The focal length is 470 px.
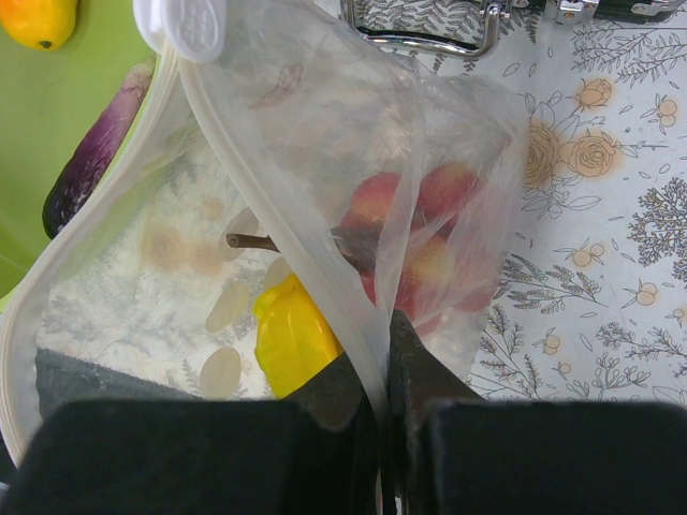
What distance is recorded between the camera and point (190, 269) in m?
0.384

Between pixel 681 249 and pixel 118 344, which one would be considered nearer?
pixel 681 249

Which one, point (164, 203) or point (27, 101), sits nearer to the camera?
point (164, 203)

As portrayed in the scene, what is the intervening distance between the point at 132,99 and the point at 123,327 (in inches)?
7.33

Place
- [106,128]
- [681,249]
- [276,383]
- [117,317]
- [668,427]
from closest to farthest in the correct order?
[668,427], [276,383], [681,249], [106,128], [117,317]

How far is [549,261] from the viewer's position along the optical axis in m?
0.299

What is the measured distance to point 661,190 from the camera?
27.4 centimetres

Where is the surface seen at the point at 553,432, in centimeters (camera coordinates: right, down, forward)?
(1.5, 1.2, 3.1)

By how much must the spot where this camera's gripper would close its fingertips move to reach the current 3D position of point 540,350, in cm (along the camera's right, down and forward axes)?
(12.1, 4.4, 15.7)

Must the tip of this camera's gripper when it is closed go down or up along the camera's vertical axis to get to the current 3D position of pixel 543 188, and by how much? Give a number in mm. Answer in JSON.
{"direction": "up", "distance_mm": 66}

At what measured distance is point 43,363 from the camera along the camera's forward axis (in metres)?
0.439

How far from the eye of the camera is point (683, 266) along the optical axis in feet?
0.900

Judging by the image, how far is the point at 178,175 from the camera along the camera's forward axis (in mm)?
379

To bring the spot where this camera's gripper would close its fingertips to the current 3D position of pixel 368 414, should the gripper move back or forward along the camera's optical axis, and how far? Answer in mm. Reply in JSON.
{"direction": "back", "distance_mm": 78}

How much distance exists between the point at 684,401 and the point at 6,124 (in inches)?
22.29

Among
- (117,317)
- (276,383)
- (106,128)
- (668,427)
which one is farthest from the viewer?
(117,317)

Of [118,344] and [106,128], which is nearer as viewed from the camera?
[106,128]

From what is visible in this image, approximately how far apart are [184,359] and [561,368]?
11.55 inches

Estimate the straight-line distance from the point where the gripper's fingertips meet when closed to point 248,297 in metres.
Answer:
0.239

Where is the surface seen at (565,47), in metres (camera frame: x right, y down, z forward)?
(0.142, -0.135, 0.285)

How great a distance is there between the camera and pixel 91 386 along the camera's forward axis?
0.426 metres

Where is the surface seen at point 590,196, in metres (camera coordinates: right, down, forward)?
(0.162, -0.040, 0.288)

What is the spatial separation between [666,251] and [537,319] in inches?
3.61

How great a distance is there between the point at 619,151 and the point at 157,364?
38.6 centimetres

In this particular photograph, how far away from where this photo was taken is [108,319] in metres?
0.412

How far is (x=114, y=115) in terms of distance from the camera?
350mm

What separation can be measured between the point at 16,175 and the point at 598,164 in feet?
1.523
